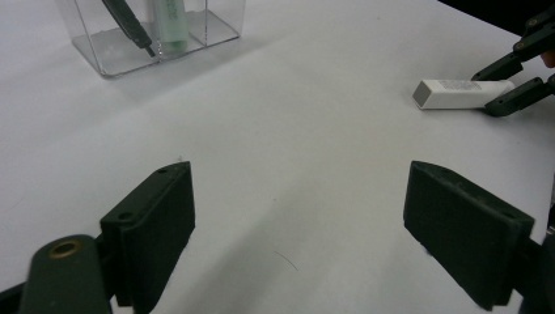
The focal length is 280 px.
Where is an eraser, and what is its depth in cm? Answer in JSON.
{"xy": [440, 94], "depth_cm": 23.1}
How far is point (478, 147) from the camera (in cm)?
23.2
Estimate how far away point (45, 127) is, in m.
0.164
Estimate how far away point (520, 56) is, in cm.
25.2
